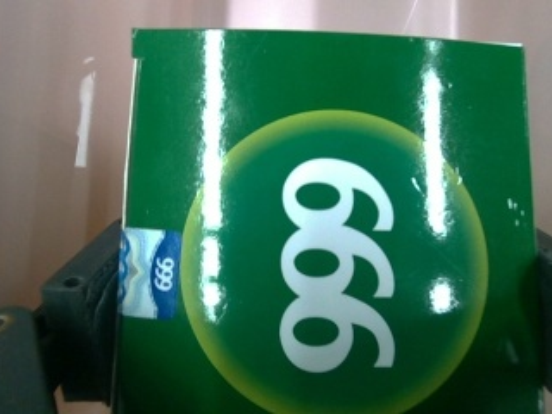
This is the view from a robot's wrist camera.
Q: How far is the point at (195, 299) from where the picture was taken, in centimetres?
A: 7.1 cm
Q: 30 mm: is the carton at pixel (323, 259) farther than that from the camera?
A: Yes
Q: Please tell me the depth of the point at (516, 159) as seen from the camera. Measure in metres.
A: 0.075 m
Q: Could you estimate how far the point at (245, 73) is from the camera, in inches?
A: 3.0 in
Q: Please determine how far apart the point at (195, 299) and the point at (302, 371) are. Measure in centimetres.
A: 2.4 cm
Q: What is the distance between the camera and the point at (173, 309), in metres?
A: 0.071 m
